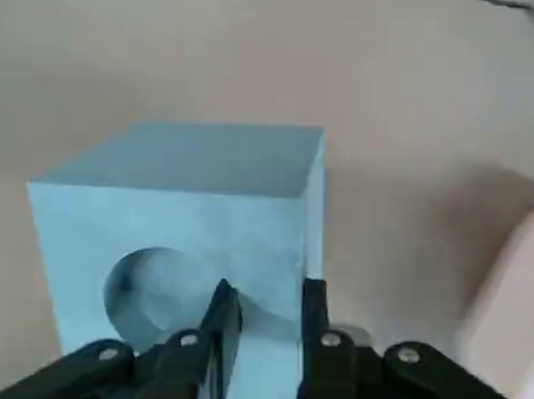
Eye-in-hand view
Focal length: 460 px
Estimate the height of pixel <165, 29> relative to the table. 0 centimeters
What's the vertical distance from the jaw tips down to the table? 27 centimeters
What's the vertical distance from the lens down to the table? 41 centimeters
